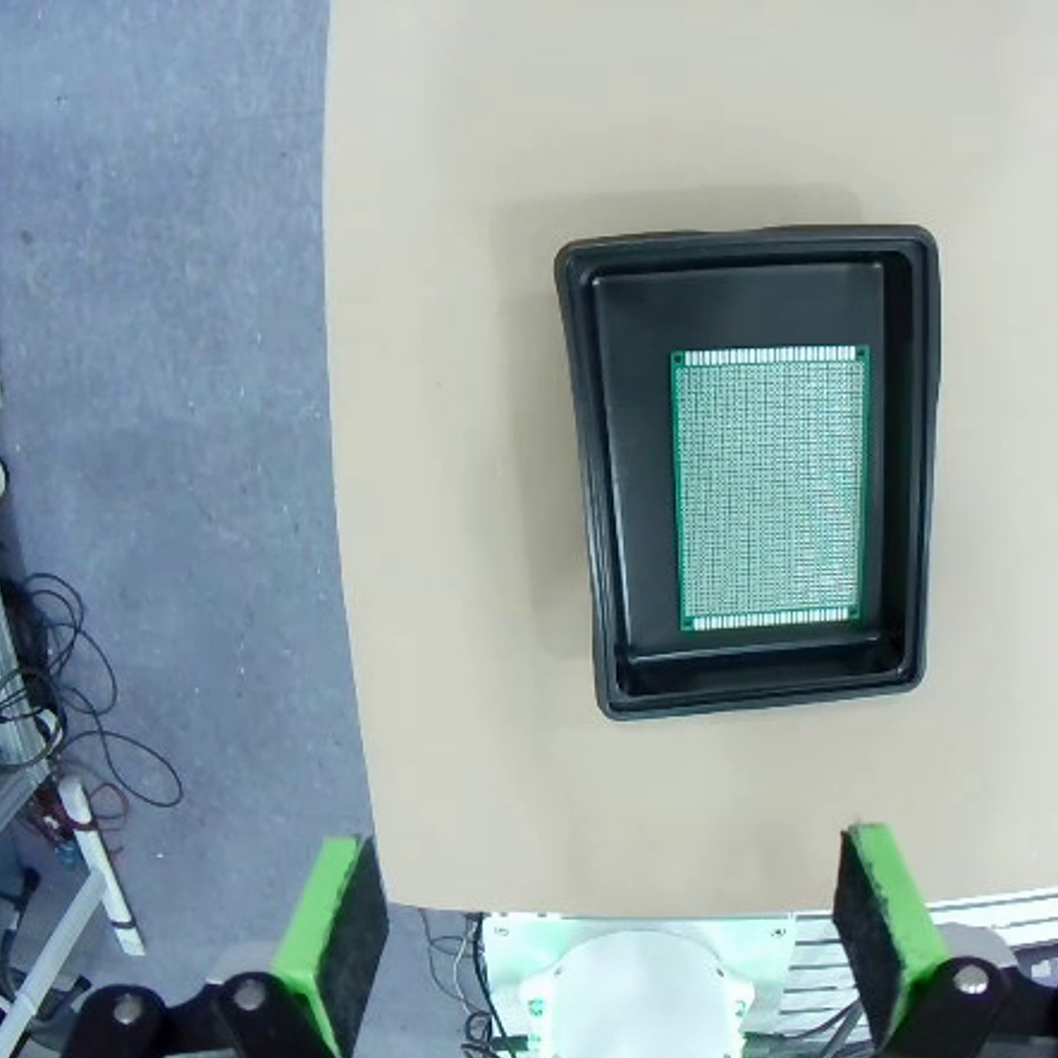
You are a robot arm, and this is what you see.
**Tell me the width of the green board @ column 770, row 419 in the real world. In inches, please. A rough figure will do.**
3 inches

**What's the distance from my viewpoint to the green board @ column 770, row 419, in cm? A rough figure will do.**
34 centimeters

